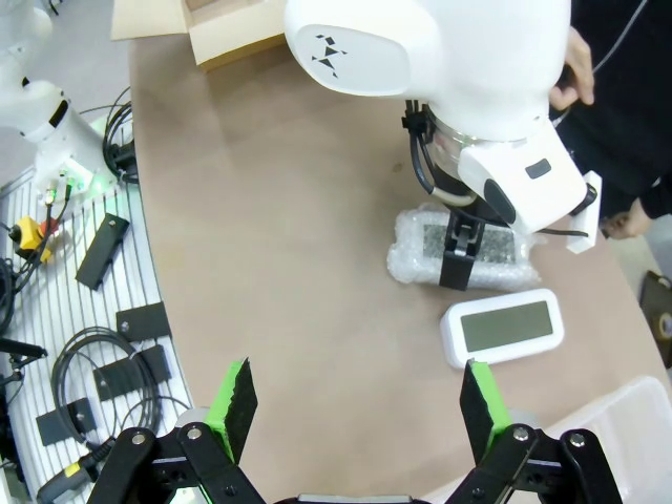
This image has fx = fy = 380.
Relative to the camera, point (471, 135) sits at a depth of 22 cm.
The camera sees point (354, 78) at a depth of 20 cm.
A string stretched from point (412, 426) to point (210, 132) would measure 50 cm.
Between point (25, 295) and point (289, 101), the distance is 69 cm.
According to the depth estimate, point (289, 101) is 56 cm from the camera.
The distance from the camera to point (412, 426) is 40 cm.
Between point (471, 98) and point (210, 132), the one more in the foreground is point (471, 98).
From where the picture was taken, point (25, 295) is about 63 cm away.
